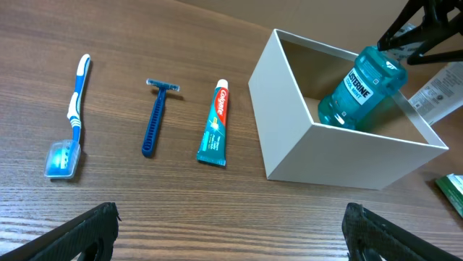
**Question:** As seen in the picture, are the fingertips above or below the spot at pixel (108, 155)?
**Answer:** Below

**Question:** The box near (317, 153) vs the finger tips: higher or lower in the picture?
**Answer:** Higher

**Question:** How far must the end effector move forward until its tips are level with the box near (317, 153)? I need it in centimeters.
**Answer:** 14 cm

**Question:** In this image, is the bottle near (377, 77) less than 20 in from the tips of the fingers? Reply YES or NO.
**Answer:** YES

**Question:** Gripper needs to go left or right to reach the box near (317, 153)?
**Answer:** Right

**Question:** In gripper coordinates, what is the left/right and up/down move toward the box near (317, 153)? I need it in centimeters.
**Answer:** Right 9 cm, down 6 cm

